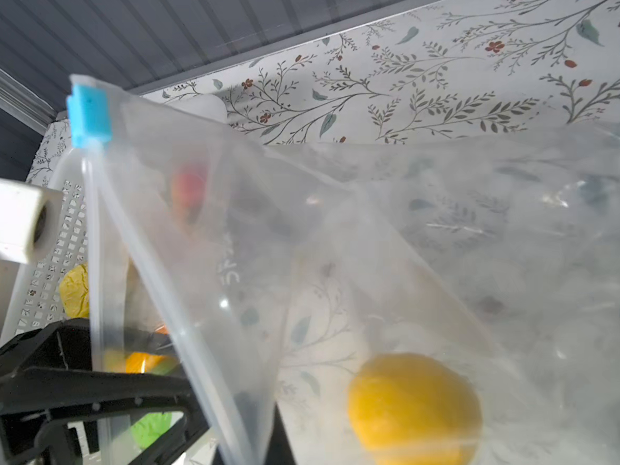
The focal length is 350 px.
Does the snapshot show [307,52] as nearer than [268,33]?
Yes

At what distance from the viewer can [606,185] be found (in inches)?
12.34

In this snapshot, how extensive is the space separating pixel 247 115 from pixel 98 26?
0.306 meters

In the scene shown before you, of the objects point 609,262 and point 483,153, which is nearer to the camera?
point 609,262

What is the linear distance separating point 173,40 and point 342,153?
0.359 m

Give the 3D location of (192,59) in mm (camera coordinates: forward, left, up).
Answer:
(574, 206, 280)

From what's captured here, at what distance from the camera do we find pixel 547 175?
1.080 feet

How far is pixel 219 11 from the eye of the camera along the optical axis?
1.621 feet

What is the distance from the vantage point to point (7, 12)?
1.606 ft

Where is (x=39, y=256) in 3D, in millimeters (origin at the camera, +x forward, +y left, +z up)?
(144, 123, -10)

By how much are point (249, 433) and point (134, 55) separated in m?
0.663

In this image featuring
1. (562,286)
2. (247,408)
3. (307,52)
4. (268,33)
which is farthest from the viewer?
(268,33)

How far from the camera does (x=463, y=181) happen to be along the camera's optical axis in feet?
1.146

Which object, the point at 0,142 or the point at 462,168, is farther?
the point at 0,142

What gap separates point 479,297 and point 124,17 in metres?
0.588

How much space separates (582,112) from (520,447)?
0.257 metres

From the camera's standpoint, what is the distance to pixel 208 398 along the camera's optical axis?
7.8cm

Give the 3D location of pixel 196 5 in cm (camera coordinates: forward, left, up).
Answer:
(48.4, 16.8, 31.2)

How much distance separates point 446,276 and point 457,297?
0.018 meters

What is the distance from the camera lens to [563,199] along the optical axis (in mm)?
319

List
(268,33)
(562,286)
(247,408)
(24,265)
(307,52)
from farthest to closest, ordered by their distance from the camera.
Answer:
(268,33)
(307,52)
(562,286)
(24,265)
(247,408)

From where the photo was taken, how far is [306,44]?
484mm

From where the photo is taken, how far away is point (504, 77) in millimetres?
372
